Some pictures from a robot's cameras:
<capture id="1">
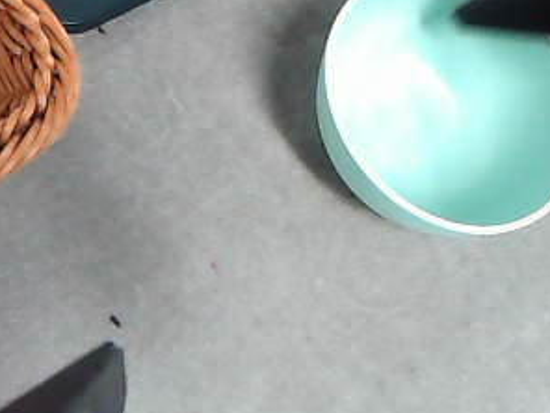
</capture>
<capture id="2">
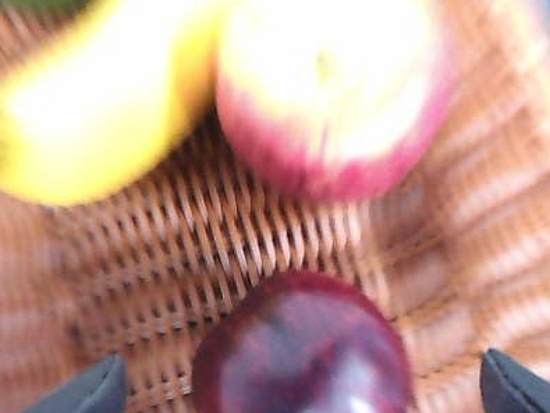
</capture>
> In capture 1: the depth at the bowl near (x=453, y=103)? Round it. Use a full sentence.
Measured from the camera, the bowl near (x=453, y=103) is 41cm away.
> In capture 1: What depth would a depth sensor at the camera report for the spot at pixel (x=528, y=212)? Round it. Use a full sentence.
The spot at pixel (x=528, y=212) sits 34cm from the camera.
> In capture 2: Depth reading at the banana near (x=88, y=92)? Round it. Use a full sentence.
The distance between the camera and the banana near (x=88, y=92) comes out to 18cm.
